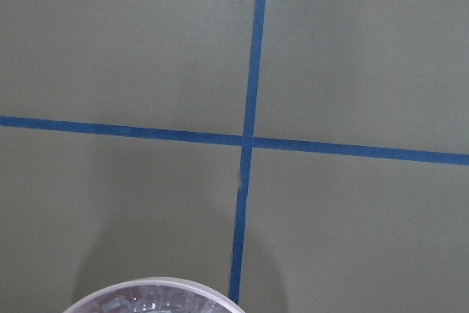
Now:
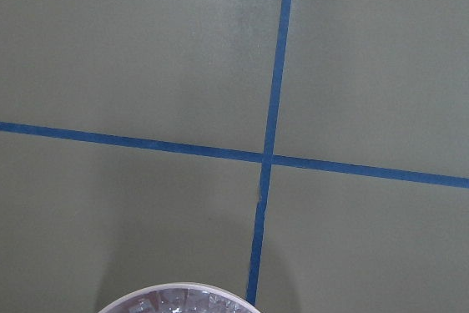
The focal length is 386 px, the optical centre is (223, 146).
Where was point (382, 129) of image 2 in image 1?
[371, 105]
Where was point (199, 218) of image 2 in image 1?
[176, 207]
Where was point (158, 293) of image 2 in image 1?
[130, 289]
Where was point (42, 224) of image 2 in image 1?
[13, 219]
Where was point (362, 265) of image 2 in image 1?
[352, 251]
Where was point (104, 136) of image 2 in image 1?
[73, 124]
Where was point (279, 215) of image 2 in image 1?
[262, 201]
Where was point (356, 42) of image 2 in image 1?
[341, 11]
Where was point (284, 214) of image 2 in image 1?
[267, 200]
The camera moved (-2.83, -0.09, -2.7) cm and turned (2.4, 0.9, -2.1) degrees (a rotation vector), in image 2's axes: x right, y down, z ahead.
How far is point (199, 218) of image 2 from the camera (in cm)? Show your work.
Match in image 1: (176, 207)
Lens distortion: small
With the camera's turn undone = (176, 207) rotated by (-2.4, -0.9, 2.1) degrees = (167, 222)
Parallax in x = 167 - 199 = -32 px
Pixels from centre = 167 - 223 = -56 px
Depth = (focal length × move right - pixels from centre × move ahead) / parallax = (386 × (-2.83) - (-56) × (-2.7)) / (-32) = (-1092.38 - 151.2) / (-32) = -1243.58 / (-32) = 38.9 cm
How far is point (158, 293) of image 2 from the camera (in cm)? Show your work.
Match in image 1: (130, 289)
Lens distortion: small
With the camera's turn undone = (130, 289) rotated by (-2.4, -0.9, 2.1) degrees = (116, 305)
Parallax in x = 116 - 158 = -42 px
Pixels from centre = 116 - 223 = -107 px
Depth = (focal length × move right - pixels from centre × move ahead) / parallax = (386 × (-2.83) - (-107) × (-2.7)) / (-42) = (-1092.38 - 288.9) / (-42) = -1381.28 / (-42) = 32.9 cm
